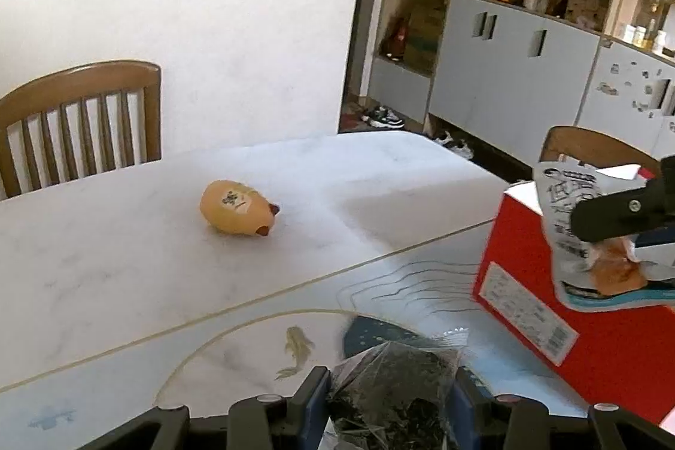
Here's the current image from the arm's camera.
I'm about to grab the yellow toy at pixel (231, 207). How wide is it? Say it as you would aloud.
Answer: five centimetres
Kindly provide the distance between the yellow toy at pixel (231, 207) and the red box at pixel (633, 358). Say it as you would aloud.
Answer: thirty-five centimetres
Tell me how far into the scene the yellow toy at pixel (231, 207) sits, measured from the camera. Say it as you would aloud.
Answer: thirty-eight centimetres
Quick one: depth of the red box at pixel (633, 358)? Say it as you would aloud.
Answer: twenty-seven centimetres
